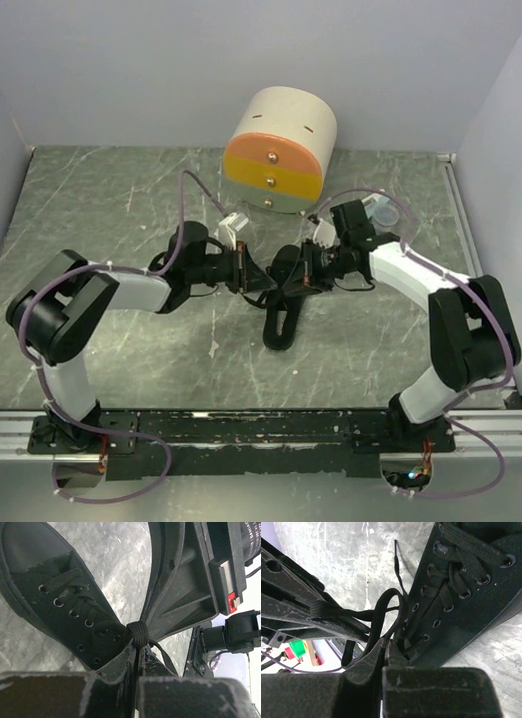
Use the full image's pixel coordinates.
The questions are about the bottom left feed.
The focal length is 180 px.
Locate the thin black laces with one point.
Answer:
(138, 634)

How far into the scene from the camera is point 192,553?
128 millimetres

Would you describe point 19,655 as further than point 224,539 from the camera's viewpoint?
Yes

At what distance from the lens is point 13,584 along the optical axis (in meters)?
0.149

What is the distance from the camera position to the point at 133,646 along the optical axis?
122mm

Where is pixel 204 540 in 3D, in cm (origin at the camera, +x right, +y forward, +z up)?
(5.3, 12.0, 5.7)

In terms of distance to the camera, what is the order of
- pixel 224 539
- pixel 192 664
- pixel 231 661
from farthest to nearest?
pixel 231 661 → pixel 192 664 → pixel 224 539

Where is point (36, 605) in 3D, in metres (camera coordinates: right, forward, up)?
(-0.080, 0.157, 0.012)

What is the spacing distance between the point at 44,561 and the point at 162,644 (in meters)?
0.246

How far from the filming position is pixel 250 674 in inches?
34.62

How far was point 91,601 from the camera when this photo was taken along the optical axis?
0.183 m

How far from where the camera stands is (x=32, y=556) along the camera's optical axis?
0.517 feet

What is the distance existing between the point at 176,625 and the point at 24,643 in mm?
148

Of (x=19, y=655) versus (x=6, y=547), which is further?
(x=19, y=655)

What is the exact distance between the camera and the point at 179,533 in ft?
0.380

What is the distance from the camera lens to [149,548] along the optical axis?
38.6cm

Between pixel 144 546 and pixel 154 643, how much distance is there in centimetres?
27.6

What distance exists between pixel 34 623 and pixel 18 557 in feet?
0.187
